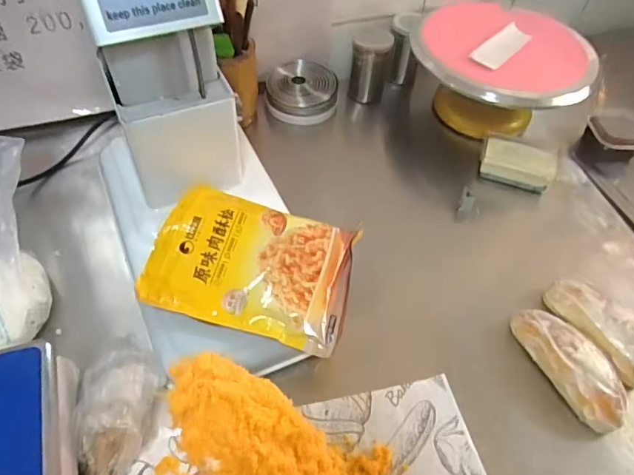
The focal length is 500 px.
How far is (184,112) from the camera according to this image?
1.841 feet

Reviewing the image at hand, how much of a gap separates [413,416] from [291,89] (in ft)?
1.83

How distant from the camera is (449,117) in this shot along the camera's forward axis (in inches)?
34.86

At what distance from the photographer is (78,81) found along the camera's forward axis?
2.468ft

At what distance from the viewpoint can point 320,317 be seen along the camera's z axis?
1.768 ft

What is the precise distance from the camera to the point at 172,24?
1.628ft

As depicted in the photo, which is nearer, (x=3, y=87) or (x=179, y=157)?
(x=179, y=157)

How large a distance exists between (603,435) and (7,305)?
65.1 centimetres

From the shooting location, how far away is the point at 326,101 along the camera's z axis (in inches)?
33.18

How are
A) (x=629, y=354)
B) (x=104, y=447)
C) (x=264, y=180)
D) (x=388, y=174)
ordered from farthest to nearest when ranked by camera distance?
1. (x=388, y=174)
2. (x=264, y=180)
3. (x=629, y=354)
4. (x=104, y=447)

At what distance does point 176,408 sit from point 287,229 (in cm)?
28.2

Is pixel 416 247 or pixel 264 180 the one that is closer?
pixel 264 180

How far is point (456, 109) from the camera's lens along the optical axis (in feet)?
2.87

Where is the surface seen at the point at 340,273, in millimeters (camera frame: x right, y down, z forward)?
(27, 41, 570)

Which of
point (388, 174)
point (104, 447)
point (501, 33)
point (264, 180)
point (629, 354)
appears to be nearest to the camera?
point (104, 447)

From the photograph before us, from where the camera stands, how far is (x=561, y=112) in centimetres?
87.9

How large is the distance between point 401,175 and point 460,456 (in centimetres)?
57.8

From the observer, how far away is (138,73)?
1.736ft

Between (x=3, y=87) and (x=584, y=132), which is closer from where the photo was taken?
(x=3, y=87)

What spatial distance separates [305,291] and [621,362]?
1.208ft

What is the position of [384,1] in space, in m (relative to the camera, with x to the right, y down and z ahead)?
(0.120, -0.423, 0.890)

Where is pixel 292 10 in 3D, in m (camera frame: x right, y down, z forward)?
(-0.041, -0.386, 0.845)

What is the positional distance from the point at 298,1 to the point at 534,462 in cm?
75.4
